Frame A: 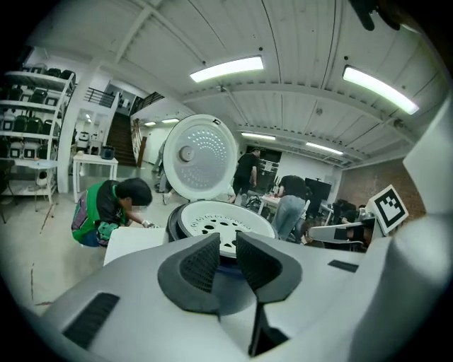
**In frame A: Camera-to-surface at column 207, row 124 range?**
About 11.6 inches.

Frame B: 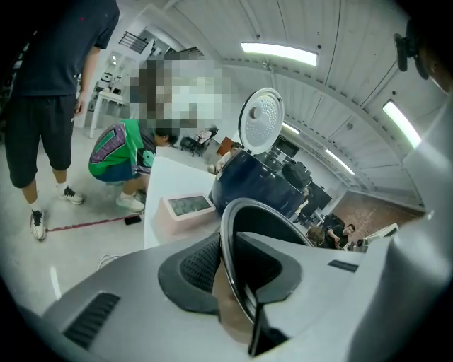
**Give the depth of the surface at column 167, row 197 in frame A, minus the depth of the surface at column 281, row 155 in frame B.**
-80.8 inches.

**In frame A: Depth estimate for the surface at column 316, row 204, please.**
About 141.9 inches.

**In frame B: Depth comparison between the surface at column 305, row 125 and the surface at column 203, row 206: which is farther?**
The surface at column 305, row 125.

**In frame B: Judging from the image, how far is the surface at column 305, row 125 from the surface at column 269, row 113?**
About 150.1 inches.

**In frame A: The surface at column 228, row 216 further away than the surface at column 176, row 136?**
Yep.

